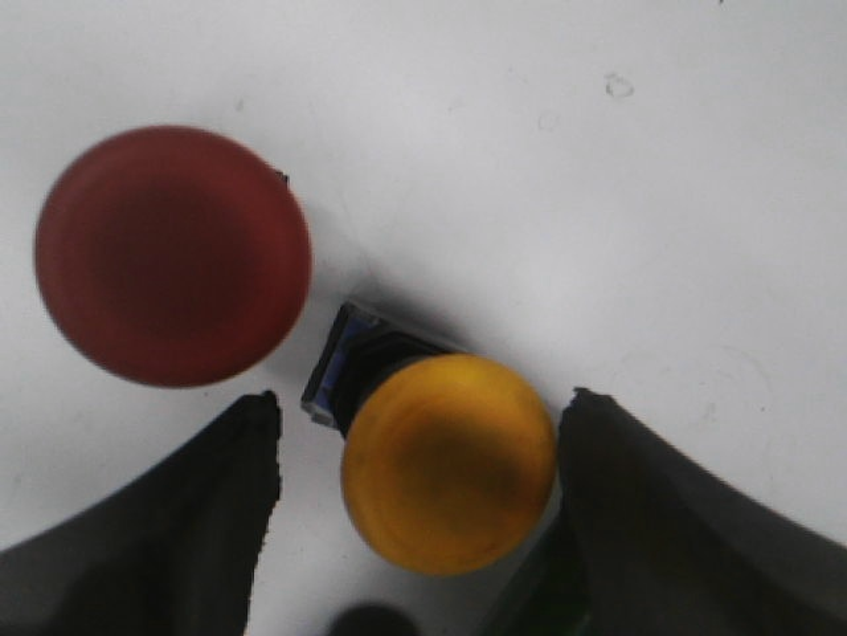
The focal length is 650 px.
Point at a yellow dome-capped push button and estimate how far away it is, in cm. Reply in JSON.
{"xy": [447, 467], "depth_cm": 11.0}
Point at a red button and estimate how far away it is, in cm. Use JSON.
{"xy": [175, 255], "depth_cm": 9.5}
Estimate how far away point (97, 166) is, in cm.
9.2
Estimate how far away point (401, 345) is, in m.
0.149
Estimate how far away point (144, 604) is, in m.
0.071
